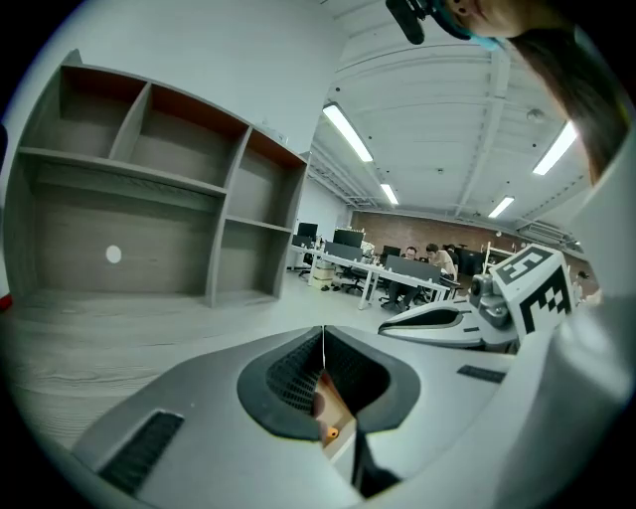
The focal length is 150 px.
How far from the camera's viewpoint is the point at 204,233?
1.388ft

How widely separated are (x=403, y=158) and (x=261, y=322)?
129.74 inches

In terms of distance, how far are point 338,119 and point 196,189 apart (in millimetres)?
1849

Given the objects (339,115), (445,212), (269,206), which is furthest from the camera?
(445,212)

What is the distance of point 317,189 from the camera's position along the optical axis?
417.3 cm

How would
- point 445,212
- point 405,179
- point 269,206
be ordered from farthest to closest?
point 445,212
point 405,179
point 269,206

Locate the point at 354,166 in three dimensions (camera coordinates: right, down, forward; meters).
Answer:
(0.794, -1.995, 3.095)

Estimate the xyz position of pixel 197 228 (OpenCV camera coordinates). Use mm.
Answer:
(-392, -83, 403)

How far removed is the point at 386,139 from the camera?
200.3cm

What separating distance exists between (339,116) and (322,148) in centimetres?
127.7

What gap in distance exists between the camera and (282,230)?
1.709 feet

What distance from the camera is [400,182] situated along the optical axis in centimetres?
323.6

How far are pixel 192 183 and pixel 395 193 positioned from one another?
4693 millimetres

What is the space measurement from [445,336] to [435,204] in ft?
16.674

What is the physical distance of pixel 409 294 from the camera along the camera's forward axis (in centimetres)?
243.4

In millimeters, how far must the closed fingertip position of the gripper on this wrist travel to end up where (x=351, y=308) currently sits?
2514

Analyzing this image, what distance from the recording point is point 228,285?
1.695ft

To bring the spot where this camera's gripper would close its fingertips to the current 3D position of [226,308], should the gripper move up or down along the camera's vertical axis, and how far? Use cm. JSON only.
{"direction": "down", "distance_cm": 11.4}

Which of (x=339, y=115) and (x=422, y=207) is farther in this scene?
(x=422, y=207)

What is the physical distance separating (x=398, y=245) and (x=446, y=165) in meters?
2.811

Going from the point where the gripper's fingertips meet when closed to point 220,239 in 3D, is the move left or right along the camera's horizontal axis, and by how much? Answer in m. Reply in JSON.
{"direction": "left", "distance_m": 0.278}

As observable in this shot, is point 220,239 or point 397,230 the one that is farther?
point 397,230

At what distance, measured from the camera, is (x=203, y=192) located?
361 mm

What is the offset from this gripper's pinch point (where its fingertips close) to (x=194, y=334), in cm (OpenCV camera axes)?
(-28.7, 12.6, 14.4)

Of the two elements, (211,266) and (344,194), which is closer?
(211,266)

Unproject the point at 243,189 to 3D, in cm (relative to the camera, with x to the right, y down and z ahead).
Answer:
(-27.6, -23.8, 49.3)

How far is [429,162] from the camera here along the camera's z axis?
7.090 ft
